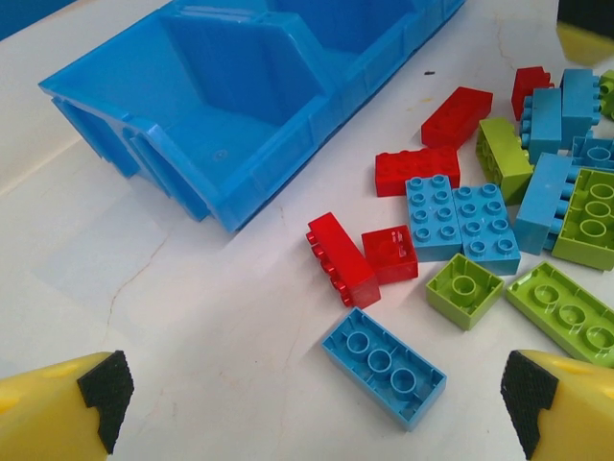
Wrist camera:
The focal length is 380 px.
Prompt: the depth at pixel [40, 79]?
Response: approx. 479 mm

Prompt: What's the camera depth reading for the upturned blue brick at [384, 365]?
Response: approx. 208 mm

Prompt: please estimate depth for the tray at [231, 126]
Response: approx. 425 mm

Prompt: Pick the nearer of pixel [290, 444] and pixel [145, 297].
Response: pixel [290, 444]

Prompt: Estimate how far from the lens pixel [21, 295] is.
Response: approx. 343 mm

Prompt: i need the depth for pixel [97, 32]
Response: approx. 503 mm

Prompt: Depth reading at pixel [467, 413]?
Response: approx. 199 mm

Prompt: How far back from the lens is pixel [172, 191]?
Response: approx. 307 mm

